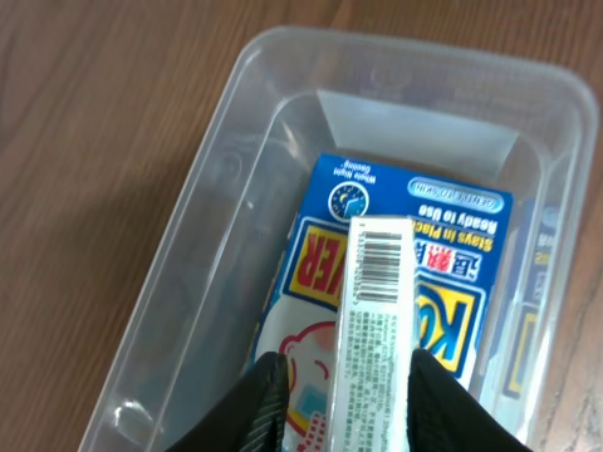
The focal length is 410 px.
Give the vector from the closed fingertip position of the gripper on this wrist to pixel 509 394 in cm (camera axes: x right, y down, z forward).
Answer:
(8.9, 4.5, 8.6)

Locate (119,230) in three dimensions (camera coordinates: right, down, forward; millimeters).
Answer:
(-122, 3, 288)

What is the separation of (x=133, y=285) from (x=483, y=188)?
8.67 inches

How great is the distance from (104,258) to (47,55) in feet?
0.63

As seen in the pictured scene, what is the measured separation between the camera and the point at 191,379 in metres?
0.22

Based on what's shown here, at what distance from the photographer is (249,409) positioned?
0.07 m

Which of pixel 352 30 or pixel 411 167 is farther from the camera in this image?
pixel 352 30

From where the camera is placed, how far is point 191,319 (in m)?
0.21

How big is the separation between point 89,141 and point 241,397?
0.985 ft

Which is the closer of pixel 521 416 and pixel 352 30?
pixel 521 416

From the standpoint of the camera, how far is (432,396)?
0.07 meters

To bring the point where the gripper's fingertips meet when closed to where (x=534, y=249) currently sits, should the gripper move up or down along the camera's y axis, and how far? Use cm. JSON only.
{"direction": "up", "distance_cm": 2.2}

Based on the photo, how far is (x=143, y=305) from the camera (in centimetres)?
17.7

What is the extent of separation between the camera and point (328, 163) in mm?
224

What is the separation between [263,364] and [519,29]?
0.847ft

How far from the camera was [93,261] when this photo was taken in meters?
0.29

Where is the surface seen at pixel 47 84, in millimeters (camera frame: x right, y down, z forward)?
(-203, -113, 344)

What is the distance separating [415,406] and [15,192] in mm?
342

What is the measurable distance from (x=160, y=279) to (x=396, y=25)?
0.22 metres

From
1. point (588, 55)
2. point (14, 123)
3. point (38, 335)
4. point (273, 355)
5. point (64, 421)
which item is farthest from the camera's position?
point (14, 123)

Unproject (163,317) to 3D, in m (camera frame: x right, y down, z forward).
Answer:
(-0.061, 0.041, 0.189)

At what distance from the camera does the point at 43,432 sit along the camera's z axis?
26.5cm

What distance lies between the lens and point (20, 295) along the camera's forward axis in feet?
0.97

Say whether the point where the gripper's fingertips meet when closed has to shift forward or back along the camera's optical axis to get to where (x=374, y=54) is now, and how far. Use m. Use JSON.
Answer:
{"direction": "forward", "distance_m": 0.065}

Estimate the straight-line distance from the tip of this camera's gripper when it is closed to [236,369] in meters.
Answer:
0.16

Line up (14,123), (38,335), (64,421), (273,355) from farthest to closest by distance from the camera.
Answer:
(14,123), (38,335), (64,421), (273,355)

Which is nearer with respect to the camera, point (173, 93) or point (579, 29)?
point (579, 29)
